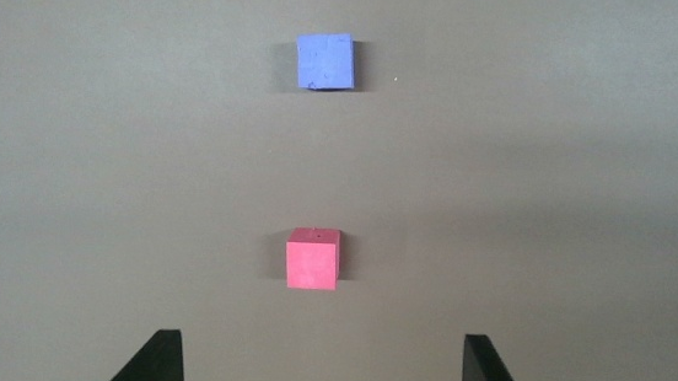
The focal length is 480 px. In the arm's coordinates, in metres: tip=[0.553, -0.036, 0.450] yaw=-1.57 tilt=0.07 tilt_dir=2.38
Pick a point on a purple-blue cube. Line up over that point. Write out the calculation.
Purple-blue cube: pixel (324, 60)
Spot straight below the gripper: (362, 180)
Gap right in the image ≈ -0.039 m
Gap up in the image ≈ 0.145 m
Image right, in the arm's axes = (cos(yaw), sin(yaw)) = (cos(-1.57), sin(-1.57)) = (0.001, -1.000)
Image up, in the arm's axes = (-sin(yaw), cos(yaw)) = (1.000, 0.001)
Move = gap right × image right + gap up × image up = -0.039 × (0.001, -1.000) + 0.145 × (1.000, 0.001) = (0.145, 0.039) m
Target = tip + move = (0.553, -0.036) + (0.145, 0.039) = (0.698, 0.003) m
Distance to move = √(0.145² + 0.039²) = 0.150 m
Lined up before moving (within 0.02 m)? 0.150 ≥ 0.02, so no
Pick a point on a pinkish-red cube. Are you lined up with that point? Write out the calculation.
Pinkish-red cube: pixel (312, 257)
Spot straight below the gripper: (362, 180)
Gap right in the image ≈ -0.061 m
Gap up in the image ≈ -0.086 m
Image right, in the arm's axes = (cos(yaw), sin(yaw)) = (cos(-1.57), sin(-1.57)) = (0.001, -1.000)
Image up, in the arm's axes = (-sin(yaw), cos(yaw)) = (1.000, 0.001)
Move = gap right × image right + gap up × image up = -0.061 × (0.001, -1.000) + (-0.086) × (1.000, 0.001) = (-0.086, 0.061) m
Target = tip + move = (0.553, -0.036) + (-0.086, 0.061) = (0.467, 0.025) m
Distance to move = √((-0.086)² + 0.061²) = 0.105 m
Lined up (within 0.02 m)? 0.105 ≥ 0.02, so no
